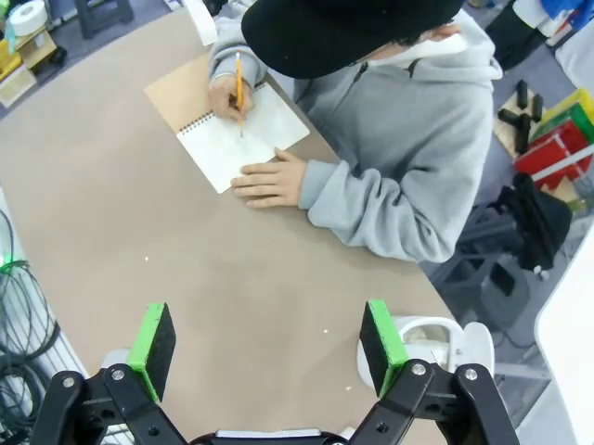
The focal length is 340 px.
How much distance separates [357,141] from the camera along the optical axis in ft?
2.146

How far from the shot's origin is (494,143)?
1893mm

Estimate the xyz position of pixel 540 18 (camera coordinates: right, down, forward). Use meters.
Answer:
(1.100, -0.958, 1.007)

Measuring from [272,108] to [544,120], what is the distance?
2342mm

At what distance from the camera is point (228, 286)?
1.764 feet

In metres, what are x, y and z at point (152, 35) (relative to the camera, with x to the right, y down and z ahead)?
(-0.325, -0.435, 0.620)

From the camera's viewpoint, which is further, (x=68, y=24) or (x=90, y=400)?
(x=68, y=24)

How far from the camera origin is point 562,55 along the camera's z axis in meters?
2.257

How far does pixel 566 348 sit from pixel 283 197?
80.2 centimetres

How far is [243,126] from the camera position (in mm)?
603

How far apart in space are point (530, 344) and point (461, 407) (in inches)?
85.12

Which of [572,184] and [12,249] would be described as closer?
[12,249]

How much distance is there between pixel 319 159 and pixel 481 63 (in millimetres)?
334

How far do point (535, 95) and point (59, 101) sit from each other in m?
2.860

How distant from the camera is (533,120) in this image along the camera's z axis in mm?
1960

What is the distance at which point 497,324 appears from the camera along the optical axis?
1.147m

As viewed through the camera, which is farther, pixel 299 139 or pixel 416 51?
pixel 299 139

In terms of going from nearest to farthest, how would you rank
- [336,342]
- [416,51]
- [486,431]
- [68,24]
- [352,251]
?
1. [486,431]
2. [416,51]
3. [336,342]
4. [352,251]
5. [68,24]

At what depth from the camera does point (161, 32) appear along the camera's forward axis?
62.6 centimetres

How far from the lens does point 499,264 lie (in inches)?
47.32

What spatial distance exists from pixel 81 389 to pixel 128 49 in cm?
75.3

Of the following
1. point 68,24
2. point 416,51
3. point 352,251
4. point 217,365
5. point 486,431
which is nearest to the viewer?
point 486,431

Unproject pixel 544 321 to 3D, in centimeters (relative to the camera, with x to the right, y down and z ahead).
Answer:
(58.4, 21.8, 62.5)
